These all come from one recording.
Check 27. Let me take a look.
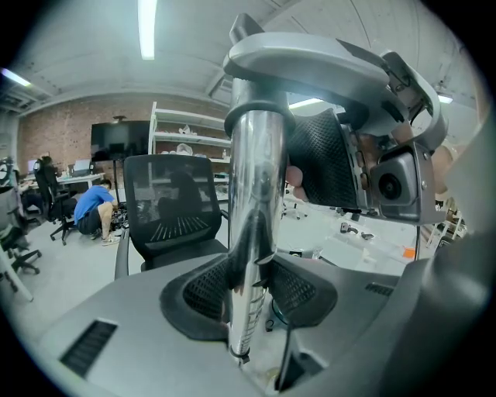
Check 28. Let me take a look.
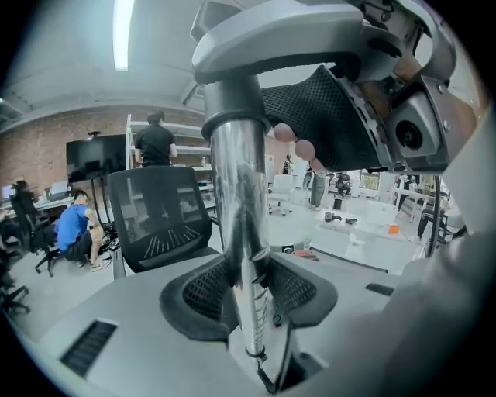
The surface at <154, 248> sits 0.48 m from the camera.
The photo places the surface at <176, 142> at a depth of 2.57 m.
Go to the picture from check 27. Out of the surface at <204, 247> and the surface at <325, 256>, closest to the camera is the surface at <204, 247>.
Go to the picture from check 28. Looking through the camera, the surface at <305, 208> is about 3.19 m away.
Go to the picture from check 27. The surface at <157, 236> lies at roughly 0.50 m from the camera.
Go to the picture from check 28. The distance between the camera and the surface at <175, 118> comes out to 2.46 m.
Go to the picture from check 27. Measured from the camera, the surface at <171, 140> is 2.34 m away.
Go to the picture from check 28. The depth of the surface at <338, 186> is 4.38 m.
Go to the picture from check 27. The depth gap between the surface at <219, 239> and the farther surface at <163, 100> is 0.49 m.
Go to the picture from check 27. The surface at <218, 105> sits 2.81 m from the camera.
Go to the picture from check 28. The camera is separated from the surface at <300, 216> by 2.66 m.
